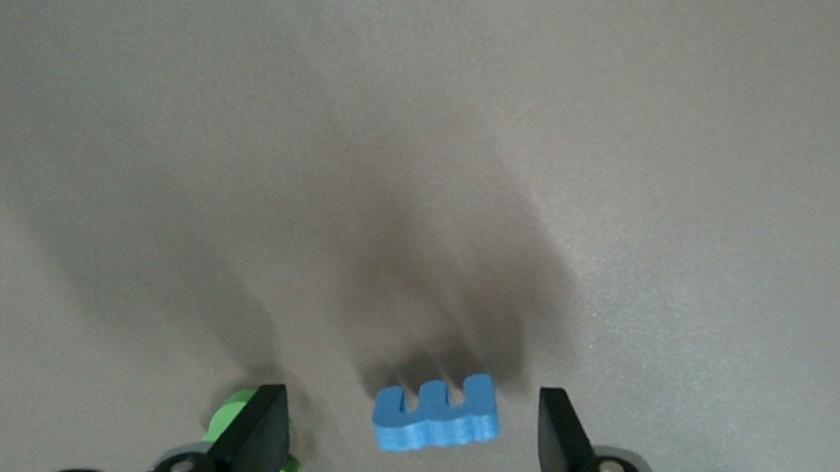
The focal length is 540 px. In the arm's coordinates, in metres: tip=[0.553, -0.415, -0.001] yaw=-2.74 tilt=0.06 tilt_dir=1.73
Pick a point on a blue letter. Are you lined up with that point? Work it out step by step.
Blue letter: pixel (435, 413)
Where the gripper would land: (412, 426)
Error right in the picture ≈ 0.008 m
Error up in the picture ≈ 0.013 m
Picture right, in the arm's axes = (cos(yaw), sin(yaw)) = (cos(-2.74), sin(-2.74)) = (-0.920, -0.391)
Picture up, in the arm's axes = (-sin(yaw), cos(yaw)) = (0.391, -0.920)
Move = error right * picture right + error up * picture up = 0.008 * (-0.920, -0.391) + 0.013 * (0.391, -0.920) = (-0.002, -0.015) m
Goal = tip + move = (0.553, -0.415) + (-0.002, -0.015) = (0.551, -0.430) m
Distance to move = sqrt((-0.002)^2 + (-0.015)^2) = 0.015 m
Lined up (within 0.02 m)? 0.015 < 0.02, so yes
